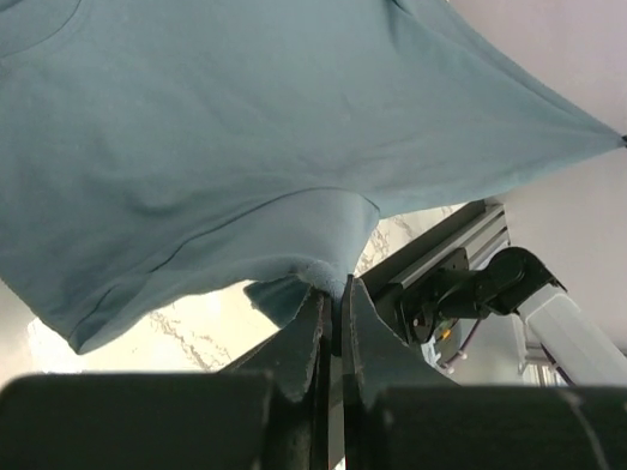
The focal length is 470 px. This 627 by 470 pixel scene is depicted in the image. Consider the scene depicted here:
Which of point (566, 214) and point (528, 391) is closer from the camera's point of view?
point (528, 391)

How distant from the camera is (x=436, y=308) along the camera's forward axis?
0.593 m

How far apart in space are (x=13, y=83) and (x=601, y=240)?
2.696 feet

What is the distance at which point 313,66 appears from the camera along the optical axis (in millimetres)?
460

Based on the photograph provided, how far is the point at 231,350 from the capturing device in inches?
14.72

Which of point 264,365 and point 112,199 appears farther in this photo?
point 112,199

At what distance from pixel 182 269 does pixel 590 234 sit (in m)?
0.723

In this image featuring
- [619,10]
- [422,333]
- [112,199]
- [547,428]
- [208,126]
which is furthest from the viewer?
[619,10]

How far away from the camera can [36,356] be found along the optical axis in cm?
27.2

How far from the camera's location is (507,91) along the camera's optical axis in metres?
0.535

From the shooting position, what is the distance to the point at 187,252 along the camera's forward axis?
1.029 ft

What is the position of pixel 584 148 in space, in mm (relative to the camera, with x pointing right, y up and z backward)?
(315, 101, -524)

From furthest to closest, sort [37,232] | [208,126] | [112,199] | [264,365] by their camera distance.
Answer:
[208,126]
[112,199]
[37,232]
[264,365]

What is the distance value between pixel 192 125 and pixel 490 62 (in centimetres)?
38.4

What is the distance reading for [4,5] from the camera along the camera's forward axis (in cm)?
26.9

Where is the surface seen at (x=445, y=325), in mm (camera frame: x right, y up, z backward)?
(176, -121, -620)

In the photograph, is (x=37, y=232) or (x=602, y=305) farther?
(x=602, y=305)

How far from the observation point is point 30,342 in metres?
0.271

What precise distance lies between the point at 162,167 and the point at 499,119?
391 mm

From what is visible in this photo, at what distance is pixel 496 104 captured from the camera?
53.8 cm

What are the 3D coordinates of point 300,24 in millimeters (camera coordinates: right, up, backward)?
(-13, 203, -450)

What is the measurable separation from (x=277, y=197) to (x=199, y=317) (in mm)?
109

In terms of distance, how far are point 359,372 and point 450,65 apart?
543mm
